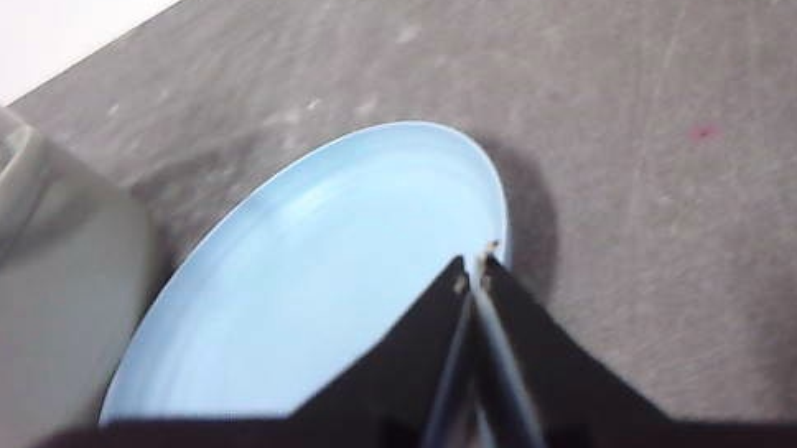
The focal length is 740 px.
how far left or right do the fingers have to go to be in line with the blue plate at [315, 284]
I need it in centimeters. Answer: 7.2 cm left or so.
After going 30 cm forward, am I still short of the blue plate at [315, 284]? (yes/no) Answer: No
